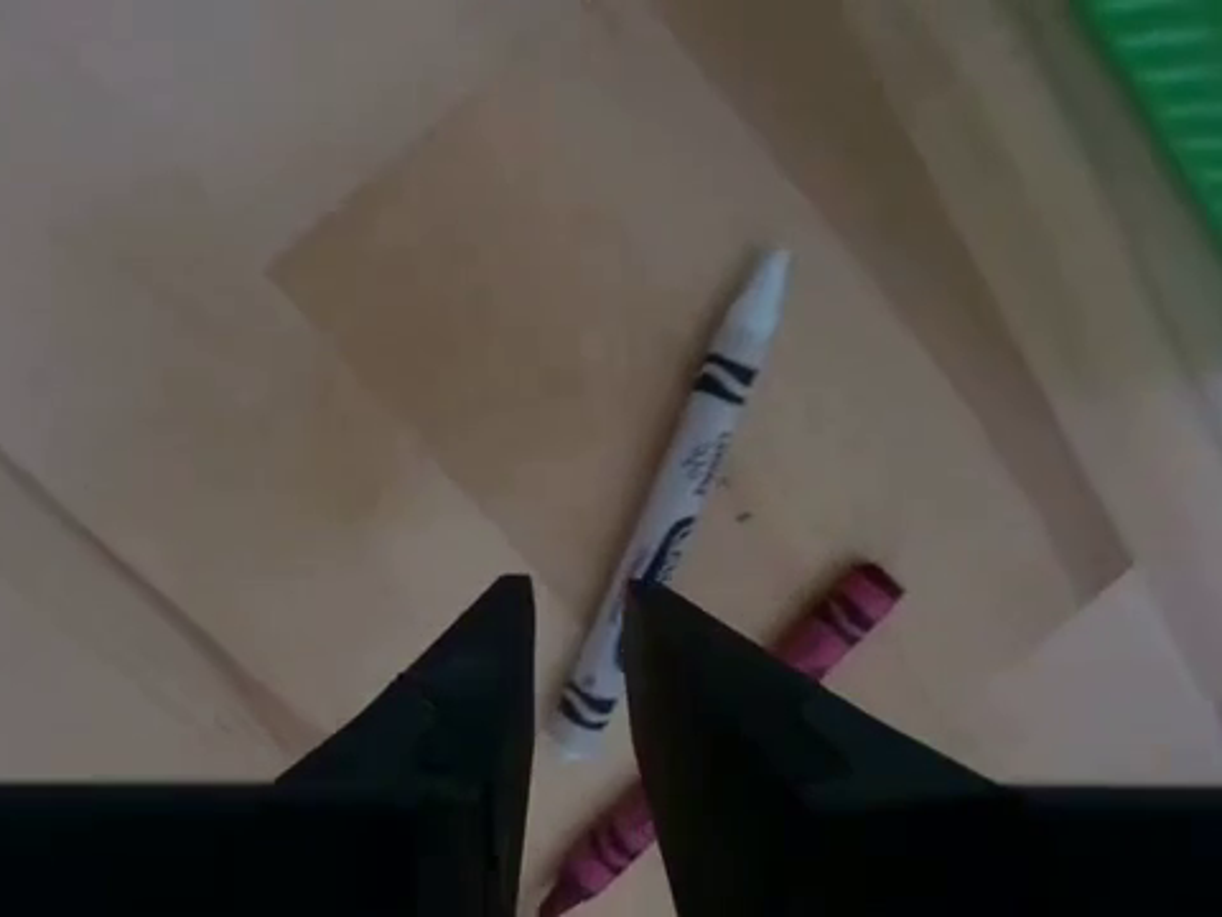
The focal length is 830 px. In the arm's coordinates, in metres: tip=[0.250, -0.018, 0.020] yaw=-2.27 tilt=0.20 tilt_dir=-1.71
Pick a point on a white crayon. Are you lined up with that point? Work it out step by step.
White crayon: at (678, 500)
Spot straight below the gripper: (538, 528)
Offset right in the image ~ 0.022 m
Offset up in the image ~ 0.004 m
Image right, in the arm's axes = (cos(yaw), sin(yaw)) = (cos(-2.27), sin(-2.27)) = (-0.644, -0.765)
Image up, in the arm's axes = (-sin(yaw), cos(yaw)) = (0.765, -0.644)
Move = offset right * image right + offset up * image up = 0.022 * (-0.644, -0.765) + 0.004 * (0.765, -0.644) = (-0.011, -0.019) m
Goal = tip + move = (0.250, -0.018) + (-0.011, -0.019) = (0.239, -0.037) m
Distance to move = sqrt((-0.011)**2 + (-0.019)**2) = 0.022 m
Lined up (within 0.02 m)? 0.022 >= 0.02, so no
